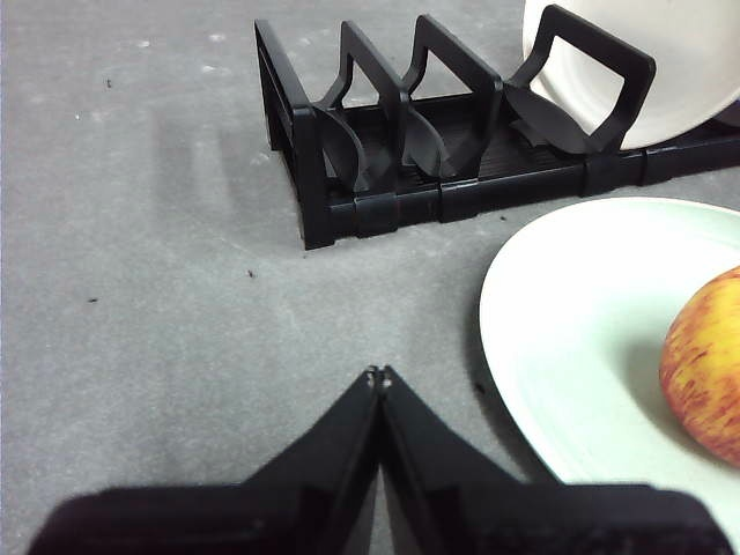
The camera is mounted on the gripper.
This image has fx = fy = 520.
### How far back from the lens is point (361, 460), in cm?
9.6 cm.

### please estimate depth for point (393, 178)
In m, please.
0.277 m.

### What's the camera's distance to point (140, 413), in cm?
20.5 cm.

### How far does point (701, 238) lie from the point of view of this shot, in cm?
27.1 cm.

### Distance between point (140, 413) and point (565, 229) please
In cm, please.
21.1 cm.

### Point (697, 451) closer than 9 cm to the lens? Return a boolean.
False

